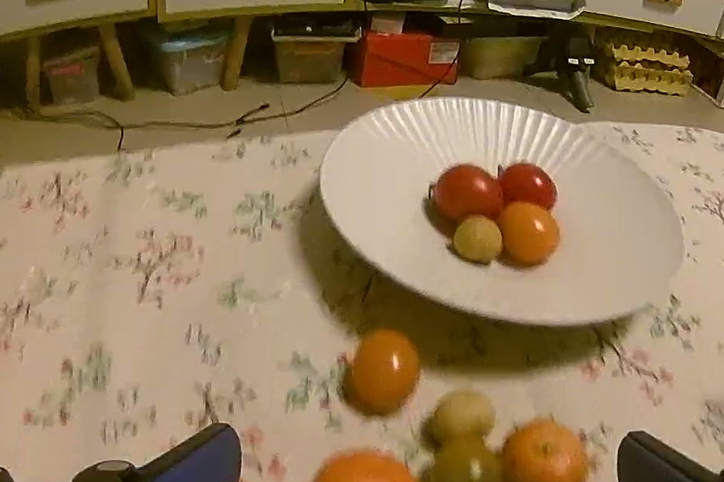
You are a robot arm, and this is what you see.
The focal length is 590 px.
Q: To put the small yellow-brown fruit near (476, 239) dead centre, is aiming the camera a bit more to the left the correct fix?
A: no
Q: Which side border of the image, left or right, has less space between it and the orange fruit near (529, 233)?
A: right
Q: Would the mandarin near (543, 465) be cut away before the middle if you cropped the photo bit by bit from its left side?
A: no
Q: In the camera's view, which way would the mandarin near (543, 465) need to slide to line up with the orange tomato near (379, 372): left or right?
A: left
